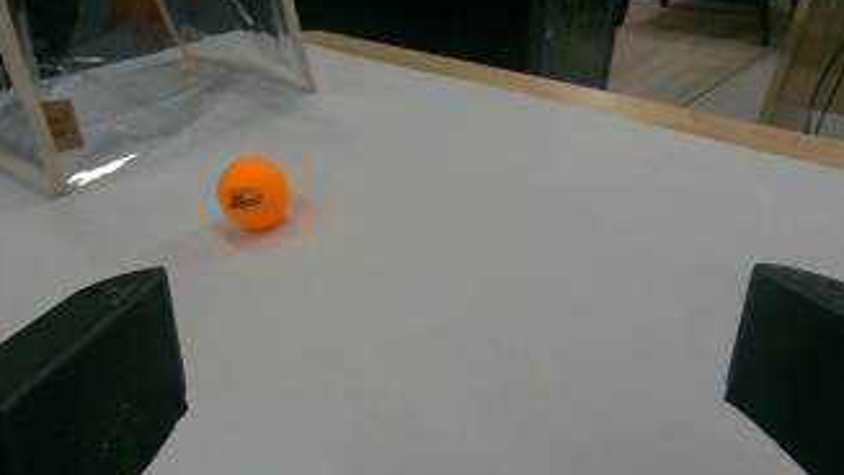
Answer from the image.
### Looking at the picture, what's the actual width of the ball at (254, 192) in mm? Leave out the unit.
39

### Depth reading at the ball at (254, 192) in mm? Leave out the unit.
303

